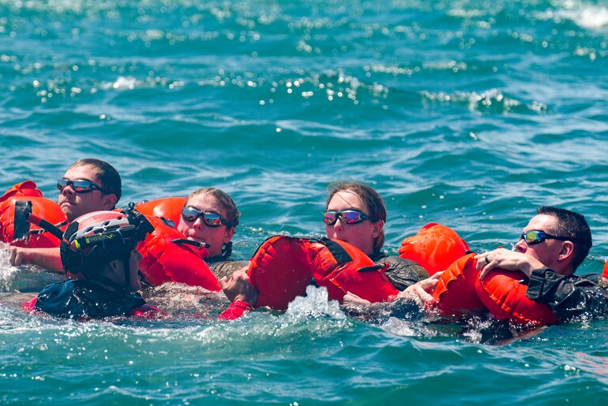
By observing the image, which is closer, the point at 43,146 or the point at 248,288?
the point at 248,288

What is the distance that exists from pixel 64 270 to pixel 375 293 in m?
2.87

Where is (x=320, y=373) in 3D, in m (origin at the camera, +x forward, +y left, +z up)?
(13.78, -0.12, -1.28)

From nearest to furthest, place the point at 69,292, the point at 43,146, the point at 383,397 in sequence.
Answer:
the point at 383,397 < the point at 69,292 < the point at 43,146

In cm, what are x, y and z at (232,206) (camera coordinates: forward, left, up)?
(1873, 73, -4)

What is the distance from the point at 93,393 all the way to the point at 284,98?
21245 mm

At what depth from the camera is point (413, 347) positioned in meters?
14.5

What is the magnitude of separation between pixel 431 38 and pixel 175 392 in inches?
1237

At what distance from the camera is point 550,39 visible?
42.9 meters

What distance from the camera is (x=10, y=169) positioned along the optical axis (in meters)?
26.8

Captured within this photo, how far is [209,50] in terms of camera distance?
137ft

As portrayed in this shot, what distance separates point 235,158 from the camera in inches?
1126

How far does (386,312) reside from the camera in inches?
624

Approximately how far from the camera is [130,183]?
85.9 feet

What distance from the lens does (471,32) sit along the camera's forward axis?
44732 mm

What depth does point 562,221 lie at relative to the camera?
53.3 feet

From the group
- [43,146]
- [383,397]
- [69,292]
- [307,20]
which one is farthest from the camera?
[307,20]

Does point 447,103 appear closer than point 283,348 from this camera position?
No

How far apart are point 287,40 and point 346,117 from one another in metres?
11.0

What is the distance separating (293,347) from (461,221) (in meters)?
9.16

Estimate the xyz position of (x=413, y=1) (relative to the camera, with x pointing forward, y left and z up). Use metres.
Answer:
(52.59, -3.15, 5.76)

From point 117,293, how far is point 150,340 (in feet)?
3.64

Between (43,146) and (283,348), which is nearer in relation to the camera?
(283,348)
